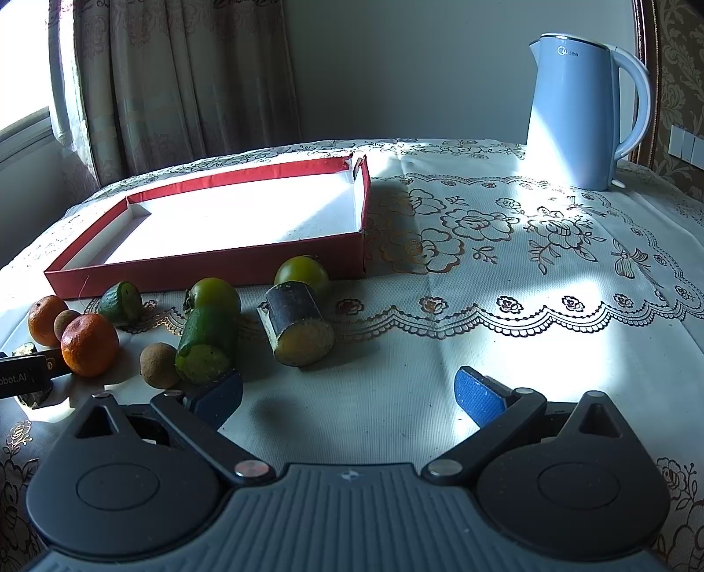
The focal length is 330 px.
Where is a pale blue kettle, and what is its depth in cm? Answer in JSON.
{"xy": [575, 148], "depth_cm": 35.4}
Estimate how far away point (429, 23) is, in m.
0.846
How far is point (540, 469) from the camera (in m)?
0.050
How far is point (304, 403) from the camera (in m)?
0.155
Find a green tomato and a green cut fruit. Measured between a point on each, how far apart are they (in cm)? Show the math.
Green tomato: pixel (299, 269), depth ~ 19.5 cm
Green cut fruit: pixel (121, 304), depth ~ 19.5 cm
Offset across the image ~ 13.4 cm
Depth offset = 19.5 - 19.5 = 0.0 cm
Straight-line distance = sqrt(offset across the image**2 + depth offset**2) = sqrt(13.4**2 + 0.0**2) = 13.4 cm
